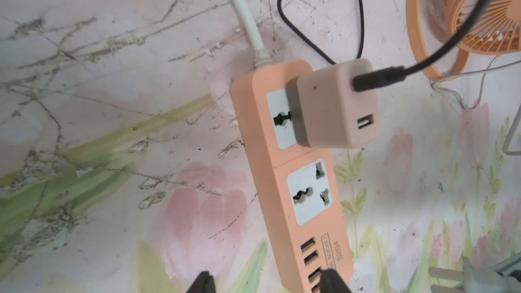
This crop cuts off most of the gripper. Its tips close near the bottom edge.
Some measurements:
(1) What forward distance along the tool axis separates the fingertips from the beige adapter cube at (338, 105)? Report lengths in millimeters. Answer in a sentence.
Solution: The approach-axis offset between the TCP and the beige adapter cube at (338, 105) is 50 mm.
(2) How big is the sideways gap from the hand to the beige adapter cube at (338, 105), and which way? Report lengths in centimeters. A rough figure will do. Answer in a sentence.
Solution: I need to move sideways to line up with the beige adapter cube at (338, 105), and the move is 3 cm right.
